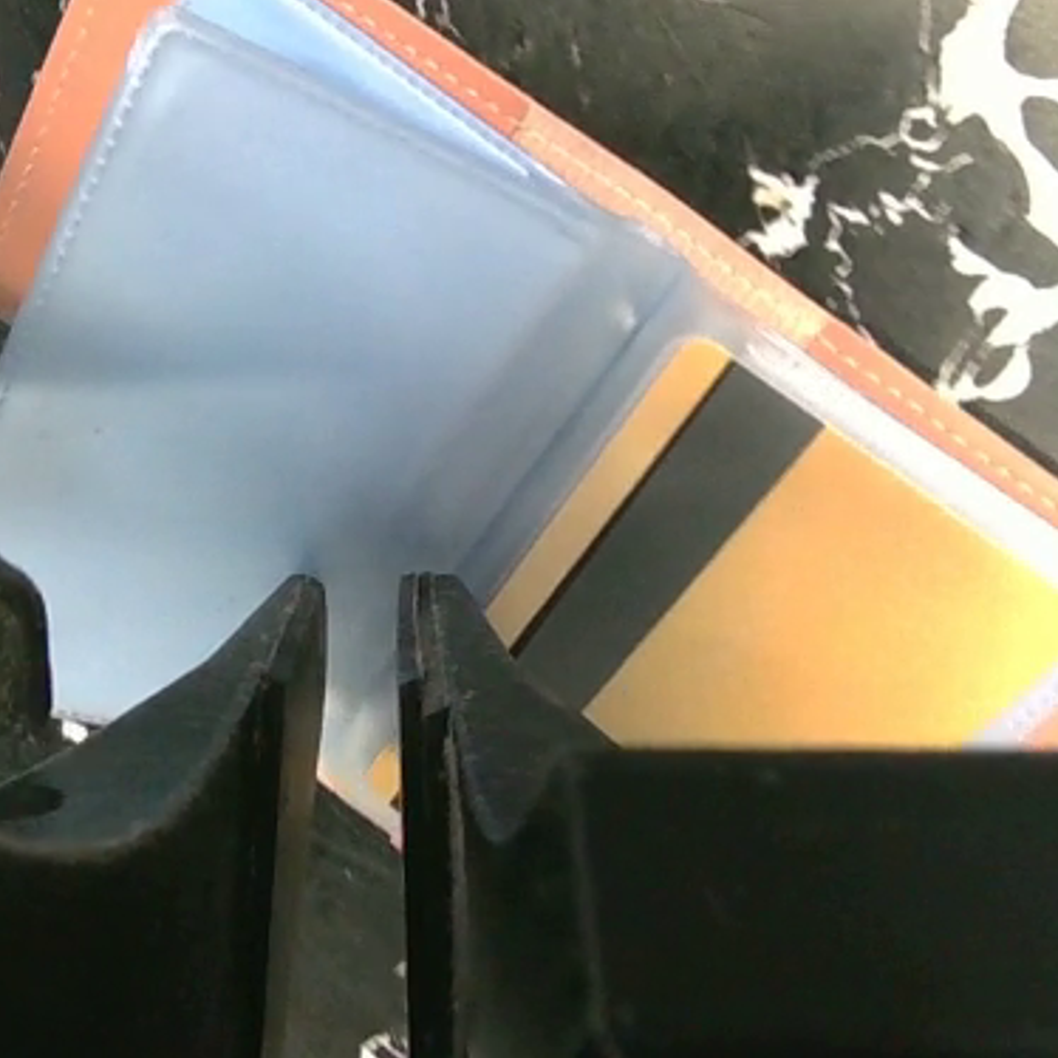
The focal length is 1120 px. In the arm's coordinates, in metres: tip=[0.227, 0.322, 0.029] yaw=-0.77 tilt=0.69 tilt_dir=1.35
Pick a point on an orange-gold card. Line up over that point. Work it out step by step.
Orange-gold card: at (793, 570)
Going straight down, the gripper lands at: (369, 585)
Gap right in the picture ≈ 0.054 m
Gap up in the picture ≈ 0.010 m
Picture right, in the arm's axes = (cos(yaw), sin(yaw)) = (cos(-0.77), sin(-0.77)) = (0.718, -0.696)
Picture up, in the arm's axes = (-sin(yaw), cos(yaw)) = (0.696, 0.718)
Move = gap right · picture right + gap up · picture up = 0.054 · (0.718, -0.696) + 0.010 · (0.696, 0.718) = (0.046, -0.030) m
Target = tip + move = (0.227, 0.322) + (0.046, -0.030) = (0.273, 0.292) m
Distance to move = √(0.046² + (-0.030)²) = 0.055 m
Lined up to begin with (within 0.02 m)? 0.055 ≥ 0.02, so no
